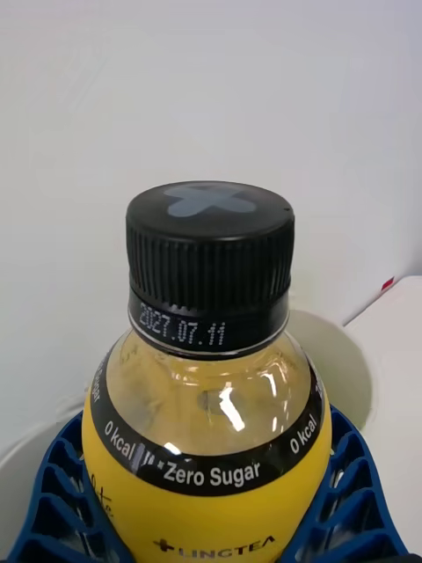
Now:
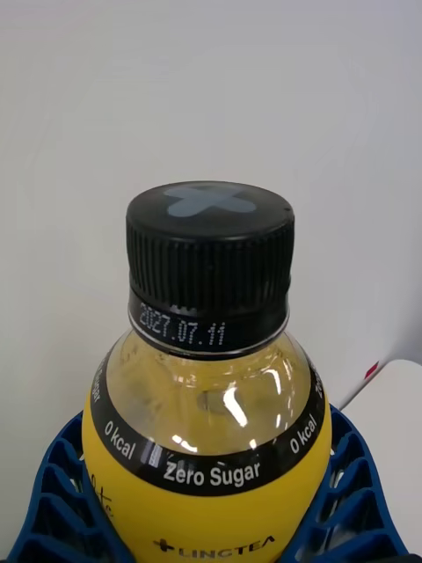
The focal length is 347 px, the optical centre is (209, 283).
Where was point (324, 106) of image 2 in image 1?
[338, 79]
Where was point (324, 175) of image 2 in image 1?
[339, 127]
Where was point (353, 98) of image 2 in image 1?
[360, 69]
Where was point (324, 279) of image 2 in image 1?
[342, 203]
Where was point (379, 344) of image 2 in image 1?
[391, 260]
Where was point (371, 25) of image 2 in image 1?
[372, 16]
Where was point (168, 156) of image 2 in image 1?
[241, 125]
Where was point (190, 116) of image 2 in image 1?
[253, 100]
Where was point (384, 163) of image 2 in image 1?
[387, 112]
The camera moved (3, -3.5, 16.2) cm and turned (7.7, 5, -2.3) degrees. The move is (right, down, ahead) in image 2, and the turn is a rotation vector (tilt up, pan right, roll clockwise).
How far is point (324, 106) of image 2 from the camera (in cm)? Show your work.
Match in image 1: (338, 79)
Lens distortion: small
With the camera's turn undone = (338, 79) rotated by (-7.7, -5, 2.3) degrees = (304, 146)
Disparity in y = 146 - 106 = 40 px
Pixels from centre = 146 - 283 = -137 px
Depth = (focal length * move down - pixels from centre * move ahead) / disparity = (347 * (-3.5) - (-137) * 16.2) / 40 = (-1214.5 - (-2219.4)) / 40 = 1004.9 / 40 = 25.1 cm
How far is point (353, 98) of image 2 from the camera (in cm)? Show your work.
Match in image 1: (360, 69)
Lens distortion: small
With the camera's turn undone = (360, 69) rotated by (-7.7, -5, 2.3) degrees = (323, 139)
Disparity in y = 139 - 98 = 41 px
Pixels from centre = 139 - 283 = -144 px
Depth = (focal length * move down - pixels from centre * move ahead) / disparity = (347 * (-3.5) - (-144) * 16.2) / 41 = (-1214.5 - (-2332.8)) / 41 = 1118.3 / 41 = 27.3 cm
